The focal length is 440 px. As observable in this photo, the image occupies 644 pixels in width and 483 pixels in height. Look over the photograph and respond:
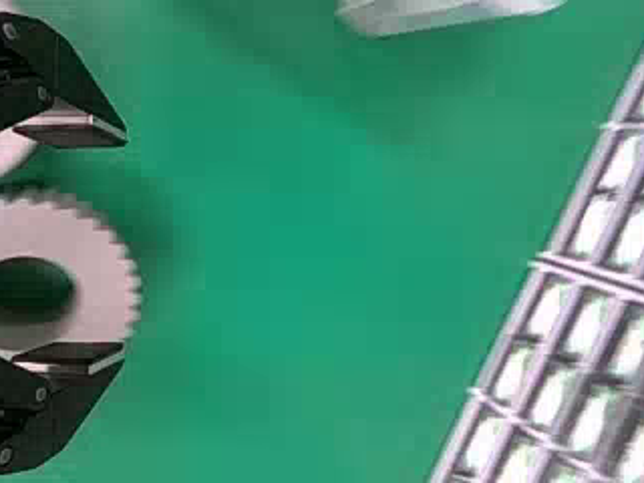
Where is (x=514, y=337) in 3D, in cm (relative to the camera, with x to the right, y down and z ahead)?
(20.8, 10.4, 47.4)

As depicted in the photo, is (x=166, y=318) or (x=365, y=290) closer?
(x=166, y=318)

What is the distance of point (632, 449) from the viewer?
36.0cm

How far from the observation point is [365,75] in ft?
1.073

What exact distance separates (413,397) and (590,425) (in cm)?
15.7

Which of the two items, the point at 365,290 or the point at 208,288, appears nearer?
the point at 208,288

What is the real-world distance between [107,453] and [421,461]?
33.1 cm

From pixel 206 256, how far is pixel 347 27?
190 millimetres

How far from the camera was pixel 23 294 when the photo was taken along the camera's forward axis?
0.807 ft

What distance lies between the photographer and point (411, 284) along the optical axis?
0.405 m

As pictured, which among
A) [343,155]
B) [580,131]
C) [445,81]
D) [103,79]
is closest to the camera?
[103,79]

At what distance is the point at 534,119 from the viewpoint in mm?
431

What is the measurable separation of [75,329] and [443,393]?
376 millimetres

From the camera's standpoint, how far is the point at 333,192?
0.338 meters

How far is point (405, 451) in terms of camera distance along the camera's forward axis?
1.509 ft

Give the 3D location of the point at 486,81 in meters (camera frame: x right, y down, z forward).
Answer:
(0.145, -0.142, 0.389)

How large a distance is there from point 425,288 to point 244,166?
0.215m

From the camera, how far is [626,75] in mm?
486

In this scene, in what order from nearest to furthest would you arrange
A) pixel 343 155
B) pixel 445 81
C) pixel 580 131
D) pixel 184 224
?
pixel 184 224 < pixel 343 155 < pixel 445 81 < pixel 580 131

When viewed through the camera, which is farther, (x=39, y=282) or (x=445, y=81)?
(x=445, y=81)

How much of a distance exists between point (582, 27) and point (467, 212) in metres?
0.219

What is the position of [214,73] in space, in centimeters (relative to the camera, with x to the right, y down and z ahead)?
(-6.8, -10.7, 27.5)

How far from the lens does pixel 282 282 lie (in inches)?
13.20
